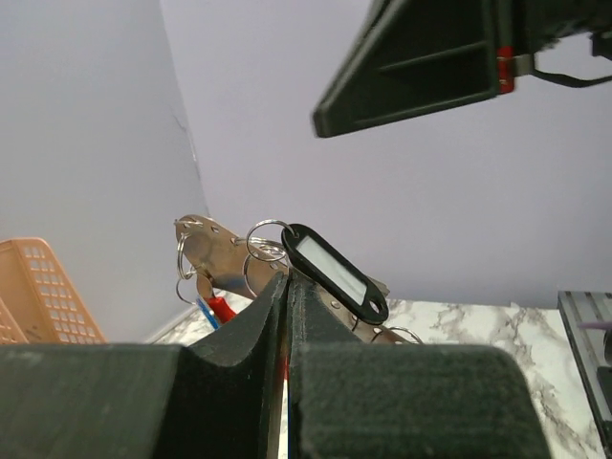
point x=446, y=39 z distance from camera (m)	0.169
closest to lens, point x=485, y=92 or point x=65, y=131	point x=485, y=92
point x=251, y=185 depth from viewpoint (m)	0.852
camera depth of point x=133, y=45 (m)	0.726
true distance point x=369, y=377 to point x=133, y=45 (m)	0.867
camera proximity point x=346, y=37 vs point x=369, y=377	point x=369, y=377
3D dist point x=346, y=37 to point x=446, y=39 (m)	0.557
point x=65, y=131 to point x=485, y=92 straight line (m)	0.664
